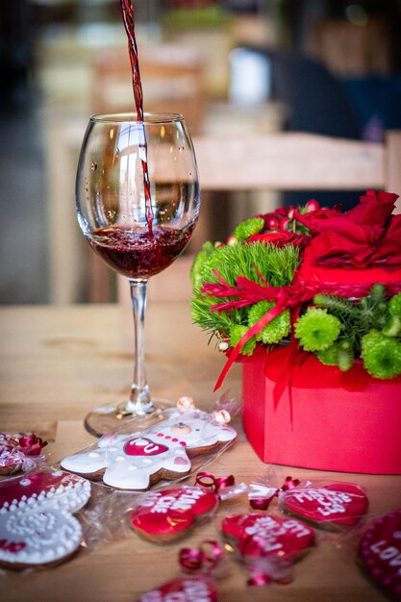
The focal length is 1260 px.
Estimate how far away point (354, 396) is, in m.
0.764
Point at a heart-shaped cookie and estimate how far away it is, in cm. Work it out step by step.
Position in the image: (267, 536)
Opposite edges: (222, 530), (313, 541)
Apparent size = √((313 - 222)² + (541 - 530)²) = 92 px
Physical size ≈ 5.0 cm
Distance = focal length × physical size / apparent size = 1260 × 5.0 / 92 = 68.5 cm
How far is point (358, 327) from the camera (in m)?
0.744
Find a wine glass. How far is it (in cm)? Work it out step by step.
Position in the image: (137, 216)
Opposite edges: (111, 430), (148, 112)
Apparent size = √((148 - 111)² + (430 - 112)²) = 320 px
Physical size ≈ 21.4 cm
Distance = focal length × physical size / apparent size = 1260 × 21.4 / 320 = 84.3 cm
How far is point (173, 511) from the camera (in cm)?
70.1
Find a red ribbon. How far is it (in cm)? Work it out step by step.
Position in the image: (268, 498)
Opposite edges: (251, 507), (298, 479)
Apparent size = √((298 - 251)² + (507 - 479)²) = 55 px
Physical size ≈ 3.1 cm
Distance = focal length × physical size / apparent size = 1260 × 3.1 / 55 = 71.0 cm
